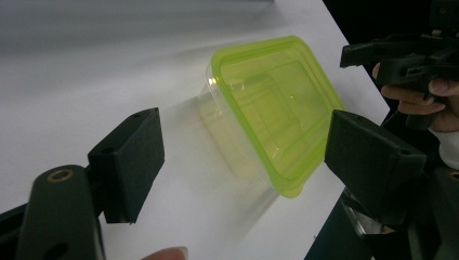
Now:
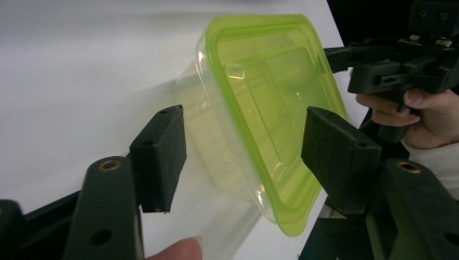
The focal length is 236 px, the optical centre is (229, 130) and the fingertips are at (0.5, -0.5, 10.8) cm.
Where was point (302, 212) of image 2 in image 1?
[299, 183]
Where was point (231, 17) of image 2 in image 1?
[230, 49]
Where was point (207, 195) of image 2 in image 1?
[226, 179]
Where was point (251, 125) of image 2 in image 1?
[258, 129]
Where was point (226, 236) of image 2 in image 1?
[245, 212]
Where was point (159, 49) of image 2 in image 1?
[184, 76]
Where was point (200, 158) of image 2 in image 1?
[220, 152]
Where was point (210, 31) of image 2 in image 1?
[214, 60]
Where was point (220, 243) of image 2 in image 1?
[239, 216]
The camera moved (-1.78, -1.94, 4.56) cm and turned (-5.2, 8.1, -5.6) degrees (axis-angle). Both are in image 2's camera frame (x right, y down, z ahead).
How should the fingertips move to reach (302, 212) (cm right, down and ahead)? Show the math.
Match in image 1: (299, 183)
Lens distortion: small
Corrected for the turn = (299, 183) rotated by (5.2, -8.1, 5.6) degrees = (259, 164)
Parallax in y = 164 - 212 = -48 px
Pixels from centre = 164 - 130 = 34 px
Depth = (focal length · move down - pixels from centre · move ahead) / parallax = (236 · (-1.94) - 34 · 4.56) / (-48) = (-457.84 - 155.04) / (-48) = -612.88 / (-48) = 12.8 cm
Right of the camera = (x - centre x) · depth / focal length = (302 - 229) · 12.8 / 236 = 4.0 cm
Down from the camera = (y - centre y) · depth / focal length = (212 - 130) · 12.8 / 236 = 4.4 cm
Offset = (right, down, depth) - fingertips = (4.0, 4.4, 12.8) - (0.5, -0.5, 10.8) = (3.5, 4.9, 2.0) cm
Would the fingertips close on that exact spot? no
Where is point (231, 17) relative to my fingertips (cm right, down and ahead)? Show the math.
Match in image 1: (230, 49)
Lens distortion: small
Corrected for the turn = (230, 49) rotated by (5.2, -8.1, 5.6) degrees = (205, 22)
Parallax in x = 205 - 231 = -26 px
Pixels from centre = 205 - 229 = -24 px
Depth = (focal length · move right - pixels from centre · move ahead) / parallax = (236 · (-1.78) - (-24) · 4.56) / (-26) = (-420.08 - (-109.44)) / (-26) = -310.64 / (-26) = 11.9 cm
Right of the camera = (x - centre x) · depth / focal length = (231 - 229) · 11.9 / 236 = 0.1 cm
Down from the camera = (y - centre y) · depth / focal length = (17 - 130) · 11.9 / 236 = -5.7 cm
Offset = (right, down, depth) - fingertips = (0.1, -5.7, 11.9) - (0.5, -0.5, 10.8) = (-0.4, -5.2, 1.1) cm
Would the fingertips close on that exact spot? no
